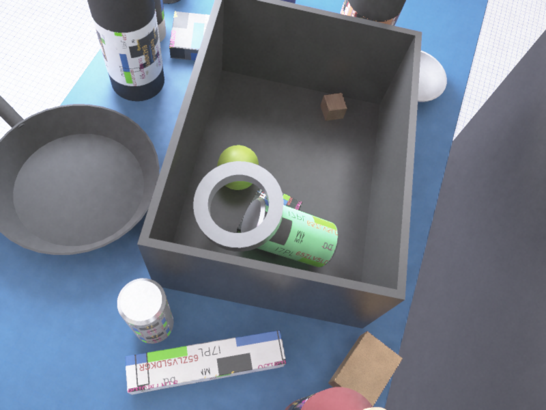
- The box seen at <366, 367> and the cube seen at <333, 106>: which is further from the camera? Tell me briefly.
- It's the cube.
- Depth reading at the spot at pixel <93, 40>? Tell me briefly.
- Looks like 1875mm.
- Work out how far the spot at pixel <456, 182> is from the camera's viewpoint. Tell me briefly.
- Estimated at 1500mm.
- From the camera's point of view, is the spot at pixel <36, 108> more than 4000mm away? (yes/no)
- no
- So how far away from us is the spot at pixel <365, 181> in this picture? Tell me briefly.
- 797mm, roughly.
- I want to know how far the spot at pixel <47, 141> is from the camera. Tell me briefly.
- About 759mm.
